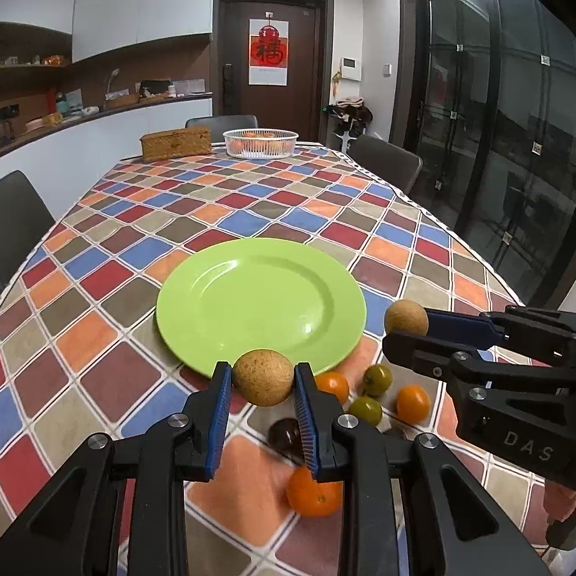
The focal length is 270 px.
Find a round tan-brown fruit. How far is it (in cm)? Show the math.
Location: (263, 377)
Opposite edges: (232, 378), (293, 378)
Span in the image = 293 - 232 = 61 px
Physical span ~ 2.6 cm
Distance = focal length * physical span / span in the image = 270 * 2.6 / 61 = 11.5 cm
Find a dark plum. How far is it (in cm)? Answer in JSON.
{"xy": [286, 437], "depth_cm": 17.5}
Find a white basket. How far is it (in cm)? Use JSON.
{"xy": [260, 143], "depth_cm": 79.6}
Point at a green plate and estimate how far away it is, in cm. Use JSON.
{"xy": [261, 301], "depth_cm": 30.1}
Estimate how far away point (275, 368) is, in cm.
11.3
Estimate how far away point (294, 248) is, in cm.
35.5
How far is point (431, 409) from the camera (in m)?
0.205
